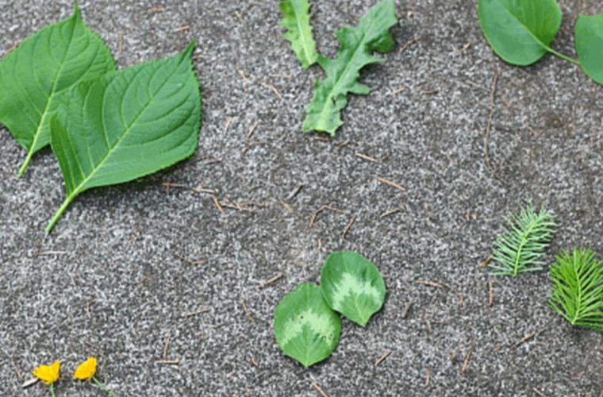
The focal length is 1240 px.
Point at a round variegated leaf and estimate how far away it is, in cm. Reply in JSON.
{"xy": [306, 325], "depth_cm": 70.8}
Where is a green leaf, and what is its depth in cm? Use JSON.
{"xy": [126, 125], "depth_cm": 71.9}
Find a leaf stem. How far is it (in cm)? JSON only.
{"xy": [59, 213], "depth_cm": 72.7}
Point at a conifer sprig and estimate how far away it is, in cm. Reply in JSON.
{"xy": [523, 242], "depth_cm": 71.2}
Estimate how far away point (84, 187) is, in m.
0.720
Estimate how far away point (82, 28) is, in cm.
73.8
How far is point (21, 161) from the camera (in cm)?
73.6
